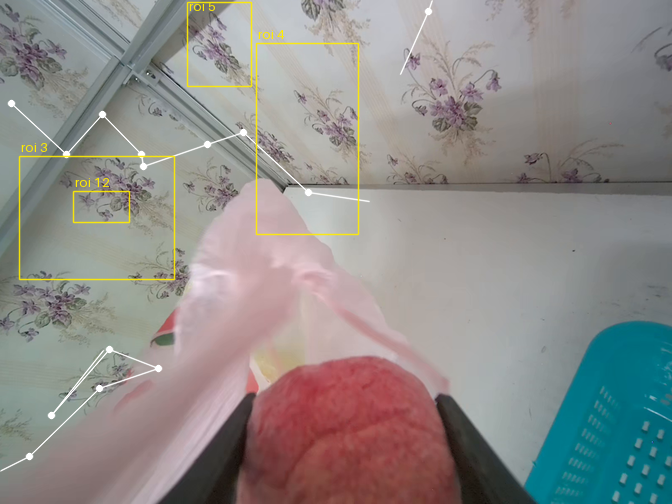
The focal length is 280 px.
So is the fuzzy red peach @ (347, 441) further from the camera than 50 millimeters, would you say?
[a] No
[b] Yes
b
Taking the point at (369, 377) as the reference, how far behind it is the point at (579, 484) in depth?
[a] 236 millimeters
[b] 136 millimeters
b
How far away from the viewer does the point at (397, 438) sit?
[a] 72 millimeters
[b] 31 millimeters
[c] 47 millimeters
a
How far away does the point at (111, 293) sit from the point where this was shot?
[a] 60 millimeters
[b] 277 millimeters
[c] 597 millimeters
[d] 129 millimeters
c
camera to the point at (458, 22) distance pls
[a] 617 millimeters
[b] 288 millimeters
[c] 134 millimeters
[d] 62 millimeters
b
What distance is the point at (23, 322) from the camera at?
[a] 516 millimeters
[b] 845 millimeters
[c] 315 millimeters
a
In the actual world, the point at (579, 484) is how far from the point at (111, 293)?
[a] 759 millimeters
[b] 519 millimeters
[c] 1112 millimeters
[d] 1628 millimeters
a
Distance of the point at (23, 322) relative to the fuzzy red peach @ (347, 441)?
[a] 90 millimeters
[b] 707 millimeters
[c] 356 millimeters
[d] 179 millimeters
b
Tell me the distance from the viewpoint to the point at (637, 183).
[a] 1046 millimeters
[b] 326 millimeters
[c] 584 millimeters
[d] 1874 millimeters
b
